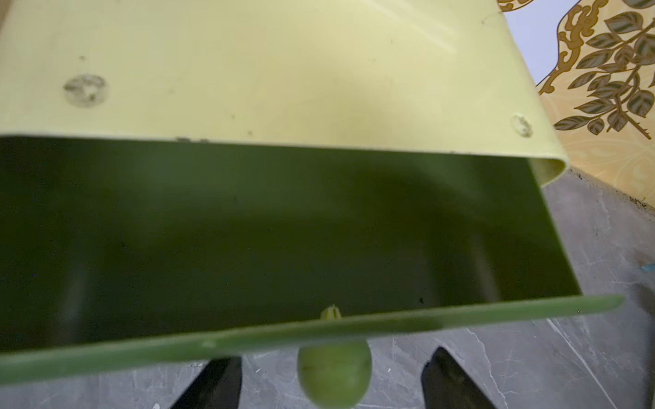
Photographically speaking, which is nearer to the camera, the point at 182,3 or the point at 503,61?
the point at 182,3

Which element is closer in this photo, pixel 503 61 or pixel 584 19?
pixel 503 61

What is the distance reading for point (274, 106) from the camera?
0.293 feet

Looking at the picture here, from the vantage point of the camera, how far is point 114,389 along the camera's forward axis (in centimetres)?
23.1

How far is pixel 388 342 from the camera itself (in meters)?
0.295

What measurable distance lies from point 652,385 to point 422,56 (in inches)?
18.50

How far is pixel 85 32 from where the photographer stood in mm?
82

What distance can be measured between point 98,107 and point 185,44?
0.030 m

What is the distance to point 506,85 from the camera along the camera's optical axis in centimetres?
12.3

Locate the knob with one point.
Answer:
[334, 384]

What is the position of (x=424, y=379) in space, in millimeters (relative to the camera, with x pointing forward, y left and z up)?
(100, -31, -52)

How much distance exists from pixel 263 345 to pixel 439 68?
108 millimetres

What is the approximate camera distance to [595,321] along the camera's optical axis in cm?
36.6

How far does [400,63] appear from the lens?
11.2 centimetres

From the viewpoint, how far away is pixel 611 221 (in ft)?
1.455

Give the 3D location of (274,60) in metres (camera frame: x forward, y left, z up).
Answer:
(0.096, 0.017, 0.043)

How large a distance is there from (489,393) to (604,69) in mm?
382

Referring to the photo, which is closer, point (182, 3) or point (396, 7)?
point (182, 3)
